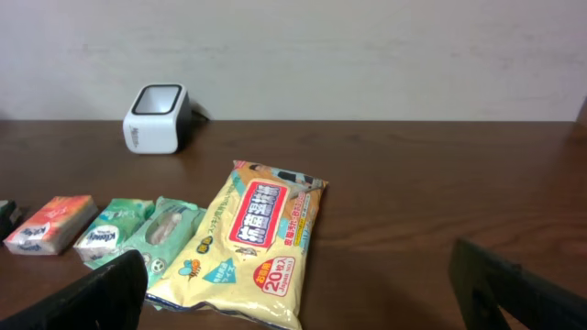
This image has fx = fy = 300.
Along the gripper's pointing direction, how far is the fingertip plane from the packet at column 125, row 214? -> Approx. 19.2 centimeters.
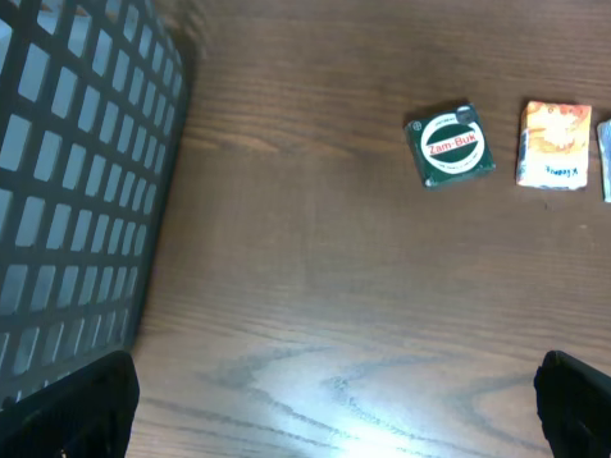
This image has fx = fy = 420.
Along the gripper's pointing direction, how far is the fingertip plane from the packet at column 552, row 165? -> Approx. 27.9 centimeters.
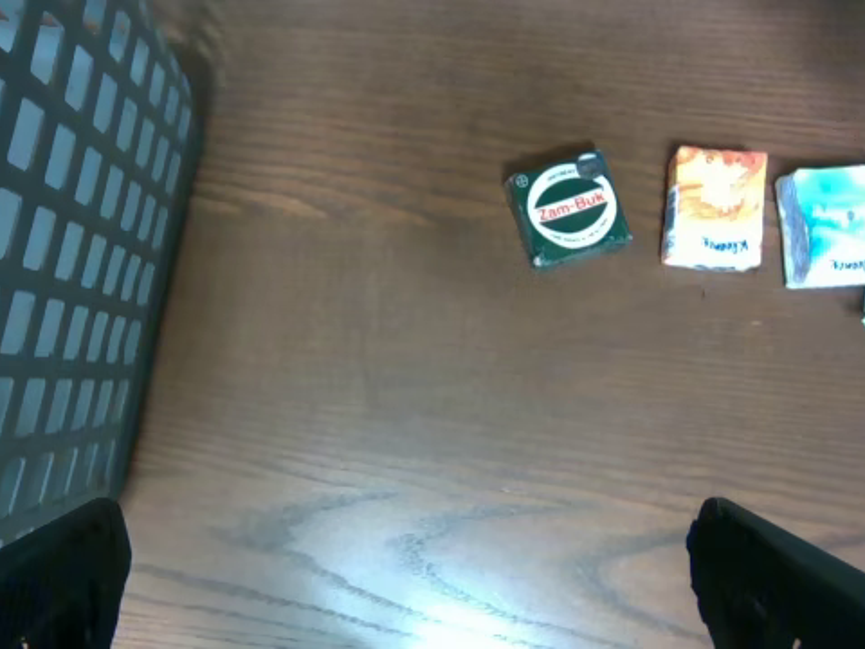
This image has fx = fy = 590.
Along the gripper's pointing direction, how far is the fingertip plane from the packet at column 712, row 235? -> Approx. 27.9 centimeters.
